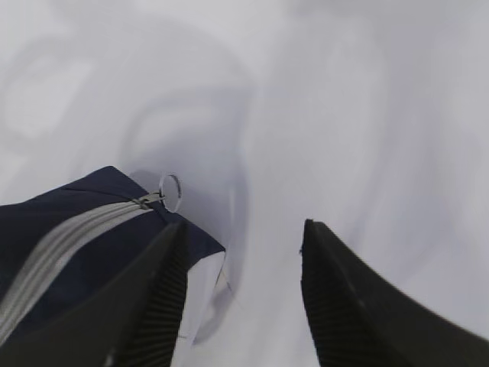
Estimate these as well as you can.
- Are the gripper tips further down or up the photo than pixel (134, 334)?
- Up.
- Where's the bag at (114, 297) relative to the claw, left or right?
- Left.
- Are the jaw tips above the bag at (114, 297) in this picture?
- Yes.
